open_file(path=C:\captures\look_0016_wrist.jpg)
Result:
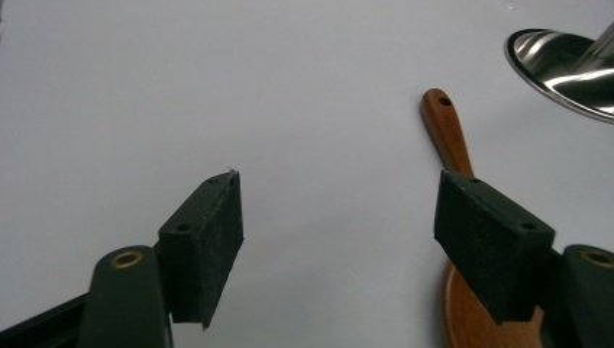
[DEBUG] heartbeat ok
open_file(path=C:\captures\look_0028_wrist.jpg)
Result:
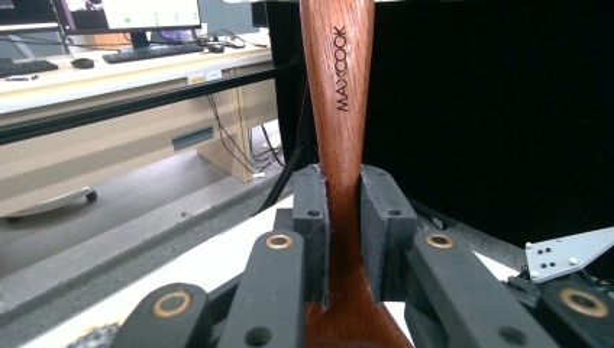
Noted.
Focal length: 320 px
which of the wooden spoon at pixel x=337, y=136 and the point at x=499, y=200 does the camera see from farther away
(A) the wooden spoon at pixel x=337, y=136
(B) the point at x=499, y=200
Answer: (B) the point at x=499, y=200
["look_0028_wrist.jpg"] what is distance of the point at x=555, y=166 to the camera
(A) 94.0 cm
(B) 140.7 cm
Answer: (A) 94.0 cm
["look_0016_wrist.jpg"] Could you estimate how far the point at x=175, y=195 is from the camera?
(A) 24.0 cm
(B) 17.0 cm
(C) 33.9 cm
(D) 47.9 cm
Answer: (B) 17.0 cm
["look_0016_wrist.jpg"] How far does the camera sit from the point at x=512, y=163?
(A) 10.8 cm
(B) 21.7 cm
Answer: (B) 21.7 cm
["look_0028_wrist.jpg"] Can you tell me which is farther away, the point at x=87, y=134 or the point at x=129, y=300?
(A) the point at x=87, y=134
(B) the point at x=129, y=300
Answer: (A) the point at x=87, y=134
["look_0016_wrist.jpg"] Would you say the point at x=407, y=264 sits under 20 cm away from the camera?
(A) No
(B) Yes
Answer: (B) Yes
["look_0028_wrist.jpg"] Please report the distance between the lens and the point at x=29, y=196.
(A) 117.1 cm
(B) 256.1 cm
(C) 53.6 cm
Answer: (A) 117.1 cm
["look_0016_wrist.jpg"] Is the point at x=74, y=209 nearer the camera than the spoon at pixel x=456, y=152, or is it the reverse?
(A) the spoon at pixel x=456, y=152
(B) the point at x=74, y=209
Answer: (B) the point at x=74, y=209
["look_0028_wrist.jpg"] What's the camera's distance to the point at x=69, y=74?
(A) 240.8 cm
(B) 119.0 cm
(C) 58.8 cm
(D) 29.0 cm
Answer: (B) 119.0 cm
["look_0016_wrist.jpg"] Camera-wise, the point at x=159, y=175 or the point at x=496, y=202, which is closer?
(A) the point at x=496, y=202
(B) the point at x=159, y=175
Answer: (A) the point at x=496, y=202
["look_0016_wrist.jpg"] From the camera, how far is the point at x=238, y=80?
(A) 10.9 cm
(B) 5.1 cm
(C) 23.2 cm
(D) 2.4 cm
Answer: (C) 23.2 cm
